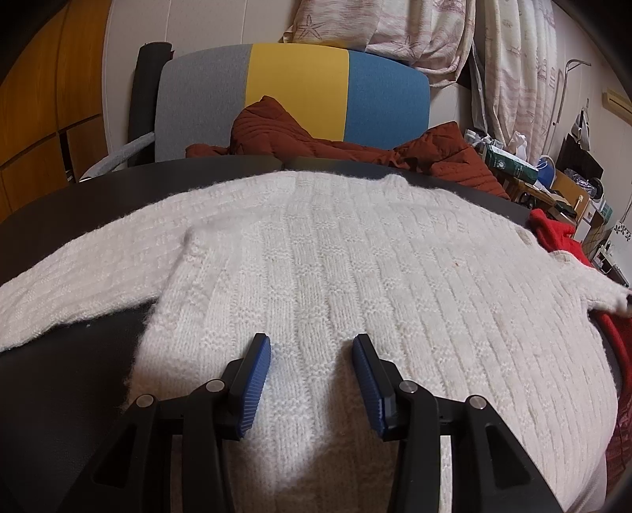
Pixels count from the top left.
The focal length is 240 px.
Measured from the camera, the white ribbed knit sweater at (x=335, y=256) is 0.17 metres away.
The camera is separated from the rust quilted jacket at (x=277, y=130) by 0.58 metres.
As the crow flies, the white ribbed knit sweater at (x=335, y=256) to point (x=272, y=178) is 0.14 metres.
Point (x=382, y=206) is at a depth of 0.24 metres.
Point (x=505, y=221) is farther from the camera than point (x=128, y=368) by 0.18 metres.
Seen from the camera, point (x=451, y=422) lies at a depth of 0.06 metres.
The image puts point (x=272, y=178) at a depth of 0.25 metres.
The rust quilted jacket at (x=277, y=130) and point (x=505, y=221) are 0.59 metres apart.
